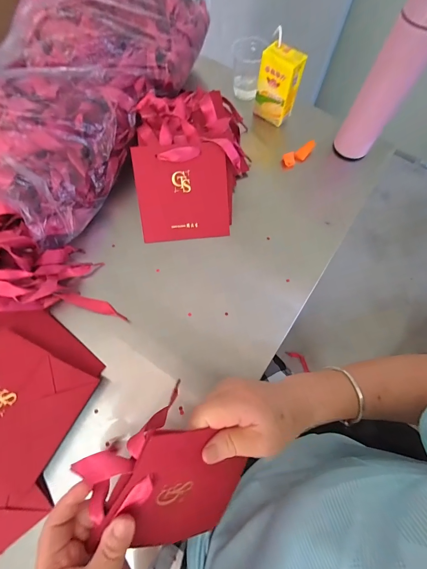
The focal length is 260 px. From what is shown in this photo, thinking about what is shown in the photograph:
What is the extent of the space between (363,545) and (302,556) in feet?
0.159

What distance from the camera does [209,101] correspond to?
0.412 metres

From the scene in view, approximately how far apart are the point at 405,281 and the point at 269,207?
0.849m

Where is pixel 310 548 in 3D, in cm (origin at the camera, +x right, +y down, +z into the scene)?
(6.9, 18.9, 18.9)

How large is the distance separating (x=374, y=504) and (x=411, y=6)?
0.513 metres

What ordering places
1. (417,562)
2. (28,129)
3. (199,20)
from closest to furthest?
(417,562), (28,129), (199,20)

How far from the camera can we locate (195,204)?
0.420 m

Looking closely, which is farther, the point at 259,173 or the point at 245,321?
the point at 245,321

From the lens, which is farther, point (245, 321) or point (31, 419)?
point (245, 321)

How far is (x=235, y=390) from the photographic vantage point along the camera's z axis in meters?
0.236

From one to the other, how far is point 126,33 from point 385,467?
0.665 meters

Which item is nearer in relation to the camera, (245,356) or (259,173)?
(259,173)

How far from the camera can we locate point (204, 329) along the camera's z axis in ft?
3.211

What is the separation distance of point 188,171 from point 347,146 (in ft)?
0.997

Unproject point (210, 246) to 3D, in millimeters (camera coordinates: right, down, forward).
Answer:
(-12, -142, 979)

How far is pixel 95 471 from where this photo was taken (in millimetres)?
207

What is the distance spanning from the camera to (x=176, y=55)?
0.458m

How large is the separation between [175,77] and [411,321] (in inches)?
51.62

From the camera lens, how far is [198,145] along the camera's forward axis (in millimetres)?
398

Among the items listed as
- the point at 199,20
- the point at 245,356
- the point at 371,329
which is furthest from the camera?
the point at 371,329

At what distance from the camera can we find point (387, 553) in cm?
15.6

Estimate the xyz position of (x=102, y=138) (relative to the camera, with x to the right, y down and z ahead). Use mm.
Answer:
(-171, -225, 407)

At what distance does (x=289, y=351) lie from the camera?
1145 mm
